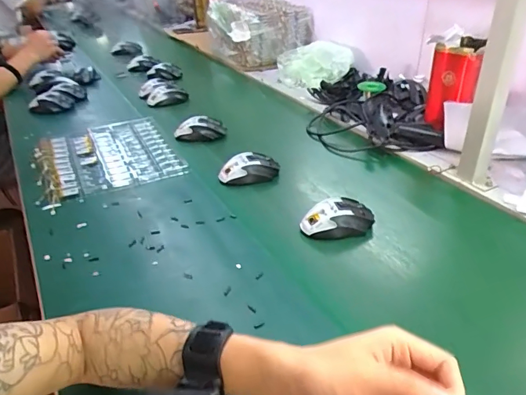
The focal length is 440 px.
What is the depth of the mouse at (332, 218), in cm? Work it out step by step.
Endpoints: (300, 222), (374, 222)
Actual size ≈ 11.8 cm
Apparent size = 374 - 300 = 74 px
Depth = focal length × actual size / apparent size = 440 × 11.8 / 74 = 70.2 cm
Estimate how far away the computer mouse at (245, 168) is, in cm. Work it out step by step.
Endpoints: (219, 170), (279, 170)
Actual size ≈ 11.5 cm
Apparent size = 279 - 219 = 60 px
Depth = focal length × actual size / apparent size = 440 × 11.5 / 60 = 84.3 cm
